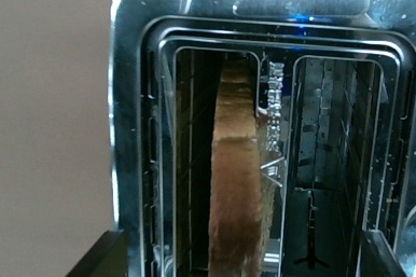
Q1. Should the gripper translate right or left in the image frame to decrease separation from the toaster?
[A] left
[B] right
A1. B

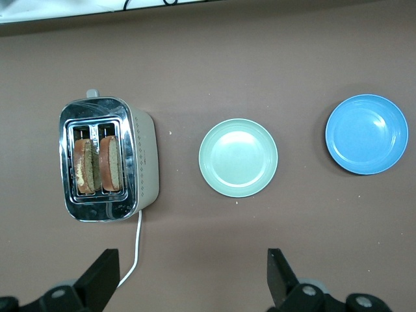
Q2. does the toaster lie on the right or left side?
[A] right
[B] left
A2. B

